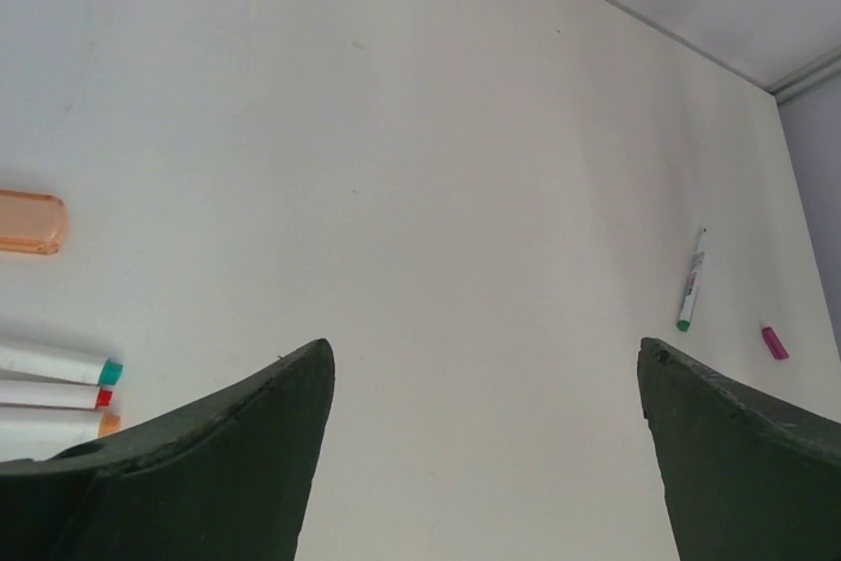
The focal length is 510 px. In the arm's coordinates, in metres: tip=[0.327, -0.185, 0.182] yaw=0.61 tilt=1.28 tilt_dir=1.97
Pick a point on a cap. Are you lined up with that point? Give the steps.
Cap: at (111, 373)
Spot straight below the gripper: (312, 406)
Gap right in the picture ≈ -0.094 m
Gap up in the picture ≈ 0.008 m
Picture right, in the arm's axes = (cos(yaw), sin(yaw)) = (cos(0.61), sin(0.61)) = (0.820, 0.573)
Picture up, in the arm's axes = (-sin(yaw), cos(yaw)) = (-0.573, 0.820)
Move = gap right · picture right + gap up · picture up = -0.094 · (0.820, 0.573) + 0.008 · (-0.573, 0.820) = (-0.082, -0.047) m
Goal = tip + move = (0.327, -0.185) + (-0.082, -0.047) = (0.245, -0.232) m
Length of the move = √((-0.082)² + (-0.047)²) = 0.095 m
Lined up (within 0.02 m)? 0.095 ≥ 0.02, so no
